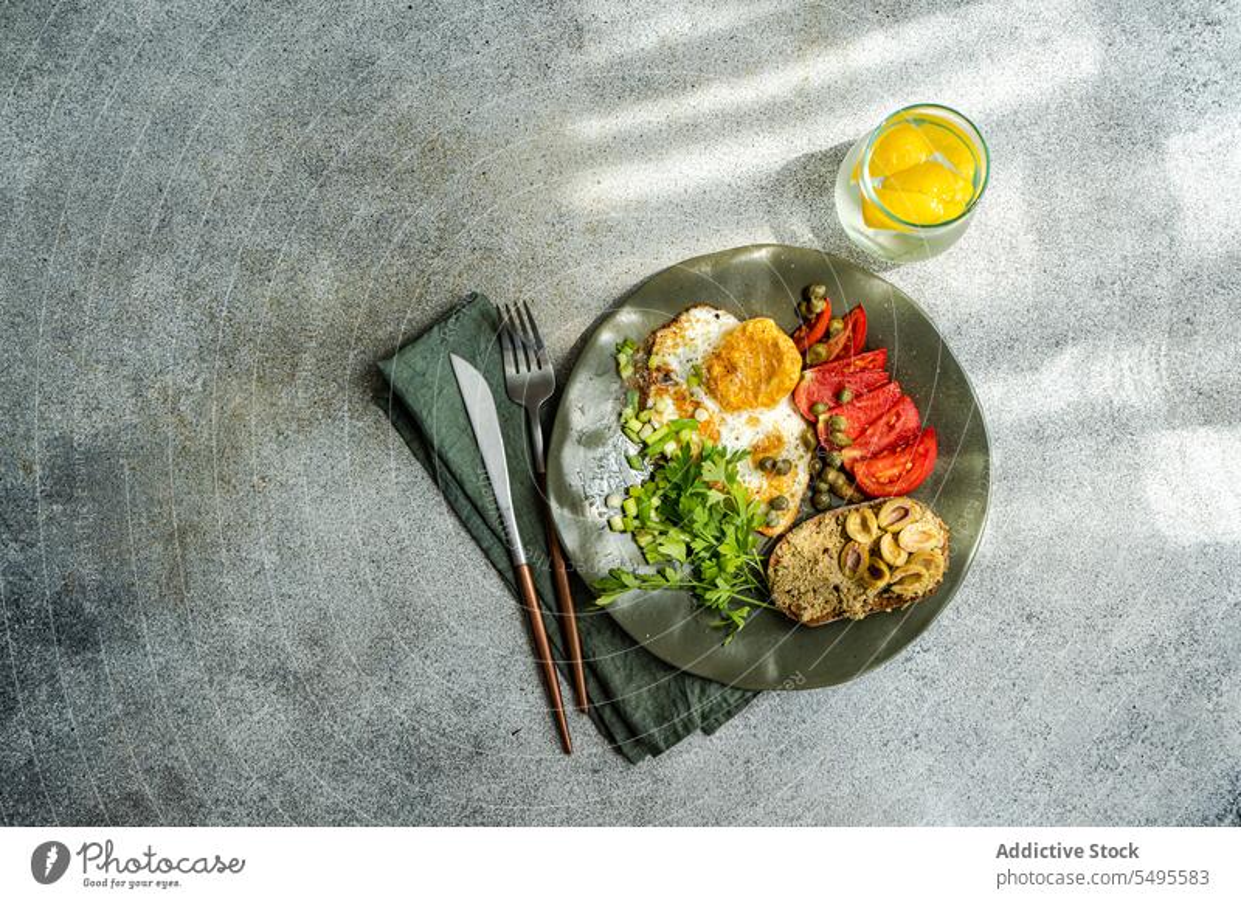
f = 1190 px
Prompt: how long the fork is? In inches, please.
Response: It's 8.8 inches long.

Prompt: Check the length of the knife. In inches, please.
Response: I'd put the knife at 8.7 inches.

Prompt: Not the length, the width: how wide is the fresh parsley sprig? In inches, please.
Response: It measures about 3.7 inches.

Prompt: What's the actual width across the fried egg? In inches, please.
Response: Somewhere near 3.4 inches.

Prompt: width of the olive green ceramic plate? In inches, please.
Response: Something like 9.3 inches.

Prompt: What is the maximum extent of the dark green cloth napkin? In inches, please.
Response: It comes to about 10.3 inches.

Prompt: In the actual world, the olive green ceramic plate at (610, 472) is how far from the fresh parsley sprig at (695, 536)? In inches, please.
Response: Around 2.3 inches.

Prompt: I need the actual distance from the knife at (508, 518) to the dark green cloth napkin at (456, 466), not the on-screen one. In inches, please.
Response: They're about 1.6 inches apart.

